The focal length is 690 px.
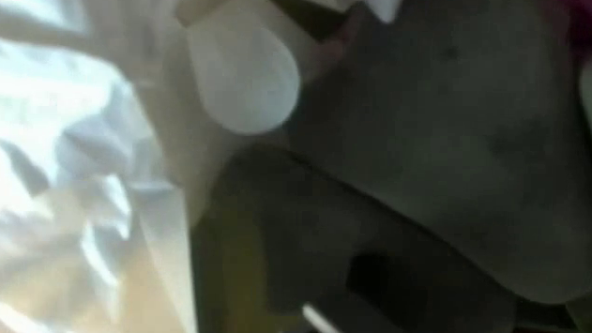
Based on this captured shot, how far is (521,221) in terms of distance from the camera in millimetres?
116

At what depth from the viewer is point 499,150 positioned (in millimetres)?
115

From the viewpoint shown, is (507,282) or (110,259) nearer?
(507,282)

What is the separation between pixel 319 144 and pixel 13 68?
0.165 feet

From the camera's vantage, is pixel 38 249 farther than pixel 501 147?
Yes

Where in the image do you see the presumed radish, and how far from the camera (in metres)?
(478,151), 0.116 metres

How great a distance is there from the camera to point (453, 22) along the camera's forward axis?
0.372ft

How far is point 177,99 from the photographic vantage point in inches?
4.74

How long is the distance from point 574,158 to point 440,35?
0.03 m

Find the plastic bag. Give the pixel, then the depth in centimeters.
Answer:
[46, 133], 12.6 centimeters

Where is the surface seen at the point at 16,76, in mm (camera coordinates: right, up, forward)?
(-44, 14, 120)

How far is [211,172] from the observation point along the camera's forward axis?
12.9 cm

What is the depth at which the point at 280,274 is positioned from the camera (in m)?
0.13

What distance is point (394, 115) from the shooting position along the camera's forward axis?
12.1 cm

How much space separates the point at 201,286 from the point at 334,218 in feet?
0.10

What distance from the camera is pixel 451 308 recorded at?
0.13 meters

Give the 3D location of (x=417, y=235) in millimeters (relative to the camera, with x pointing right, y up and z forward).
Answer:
(23, -13, 128)

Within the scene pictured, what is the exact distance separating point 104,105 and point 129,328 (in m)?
0.05
